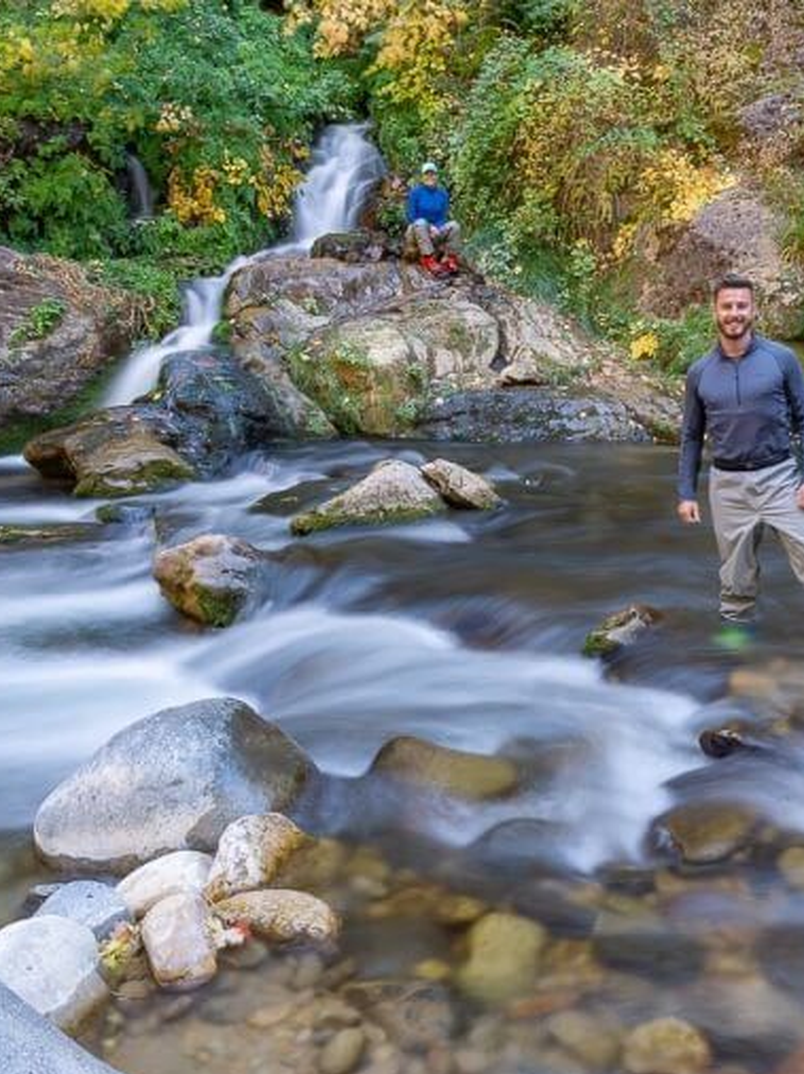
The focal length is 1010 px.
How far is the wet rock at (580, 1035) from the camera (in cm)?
281.8
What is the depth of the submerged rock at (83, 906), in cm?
330.1
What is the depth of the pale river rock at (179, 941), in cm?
310.9
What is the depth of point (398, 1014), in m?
2.95
